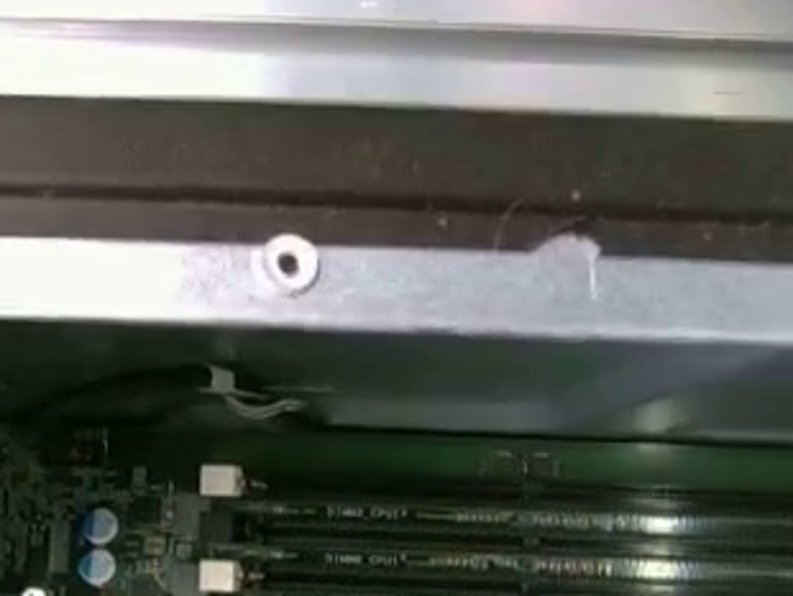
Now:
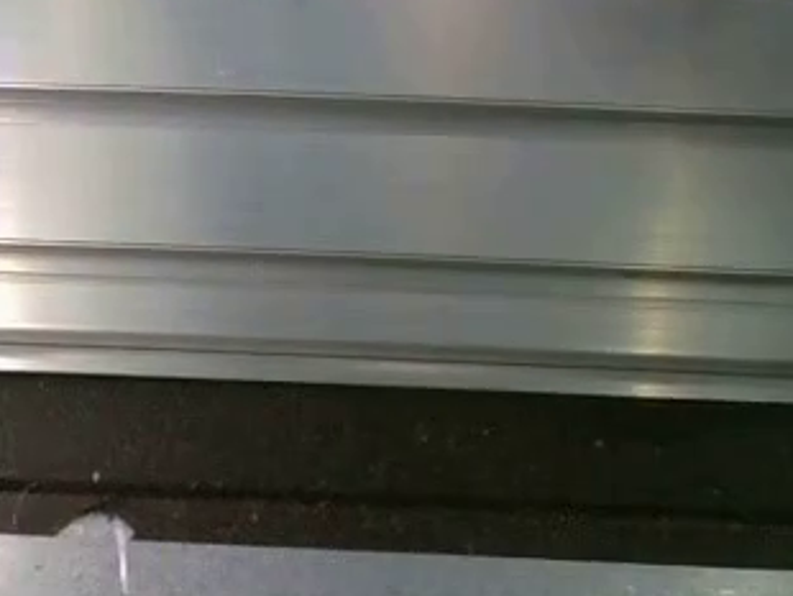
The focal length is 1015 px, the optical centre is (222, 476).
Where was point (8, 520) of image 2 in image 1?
[491, 239]
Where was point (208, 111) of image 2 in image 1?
[349, 43]
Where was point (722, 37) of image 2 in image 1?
out of view
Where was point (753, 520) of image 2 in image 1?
out of view
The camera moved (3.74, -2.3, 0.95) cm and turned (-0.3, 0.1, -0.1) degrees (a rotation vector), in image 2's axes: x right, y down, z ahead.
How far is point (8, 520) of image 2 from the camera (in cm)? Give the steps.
In image 1: (491, 239)
Lens distortion: small
With the camera's turn undone = (491, 239) rotated by (0.3, -0.1, 0.1) degrees = (490, 234)
Parallax in x = 490 − 8 = 482 px
Pixels from centre = 490 − 222 = 268 px
Depth = (focal length × move right − pixels from centre × move ahead) ÷ parallax = (1015 × 3.74 − 268 × 0.95) ÷ 482 = (3796.1 − 254.6) ÷ 482 = 3541.5 ÷ 482 = 7.3 cm
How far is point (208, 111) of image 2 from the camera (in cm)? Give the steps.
In image 1: (349, 43)
Lens distortion: small
With the camera's turn undone = (349, 43) rotated by (0.3, -0.1, 0.1) degrees = (348, 37)
Parallax in x = 348 − 208 = 140 px
Pixels from centre = 348 − 222 = 126 px
Depth = (focal length × move right − pixels from centre × move ahead) ÷ parallax = (1015 × 3.74 − 126 × 0.95) ÷ 140 = (3796.1 − 119.7) ÷ 140 = 3676.4 ÷ 140 = 26.3 cm
